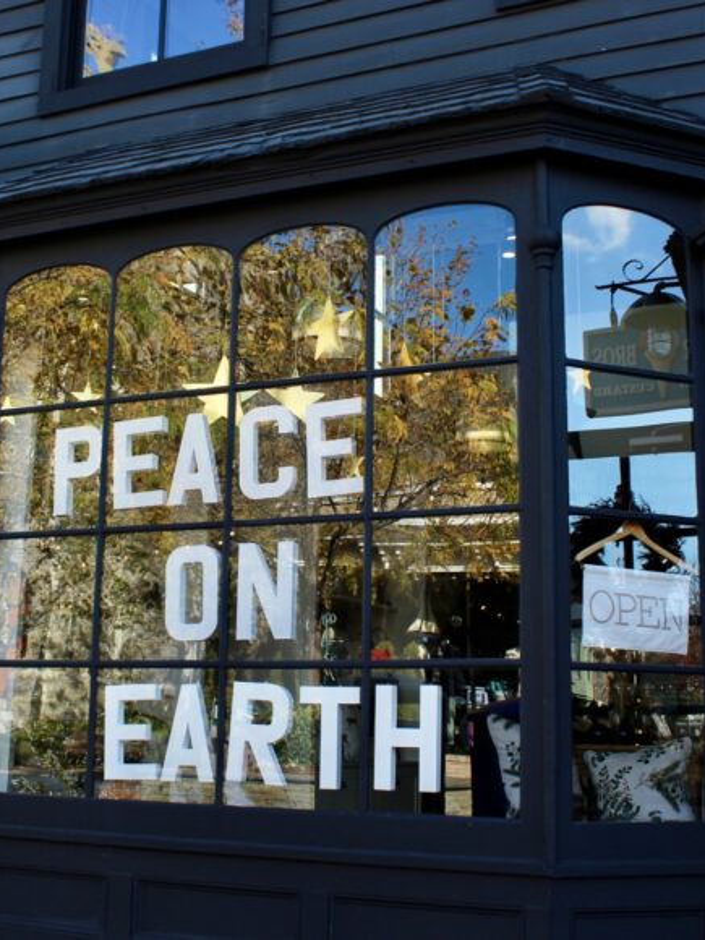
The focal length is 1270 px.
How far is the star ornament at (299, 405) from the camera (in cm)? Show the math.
Endpoints: (268, 389), (305, 419)
Physical span ≈ 21.8 cm
Span in pixels = √((305 - 268)² + (419 - 389)²) = 48 px
Depth = focal length × physical span / span in pixels = 1270 × 21.8 / 48 = 576.8 cm
